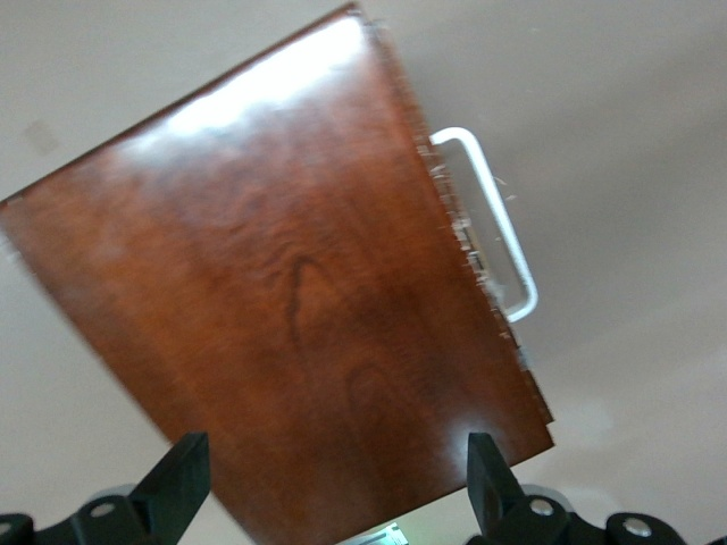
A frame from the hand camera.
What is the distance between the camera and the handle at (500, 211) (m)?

Around 0.492 metres.

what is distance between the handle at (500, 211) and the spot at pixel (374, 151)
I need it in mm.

I get 268 millimetres.

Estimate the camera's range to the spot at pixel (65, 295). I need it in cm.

28.3 centimetres, roughly.

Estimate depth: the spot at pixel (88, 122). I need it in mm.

441 millimetres, roughly.

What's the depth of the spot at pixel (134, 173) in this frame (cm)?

Estimated at 26.2 centimetres.

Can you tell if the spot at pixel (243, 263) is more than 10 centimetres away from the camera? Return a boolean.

True

